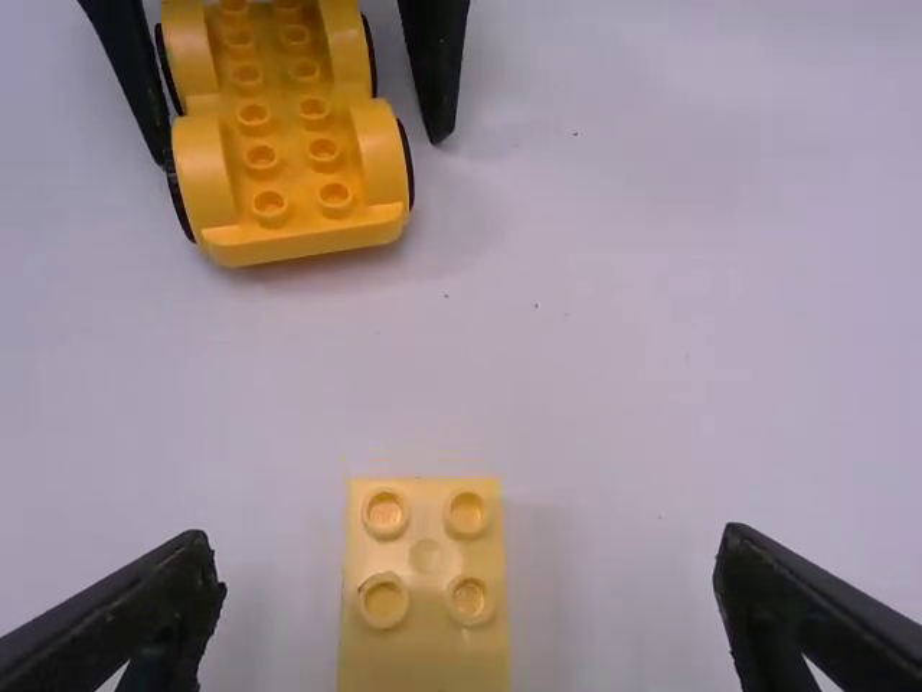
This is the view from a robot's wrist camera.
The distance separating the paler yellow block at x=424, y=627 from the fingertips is 2 cm.
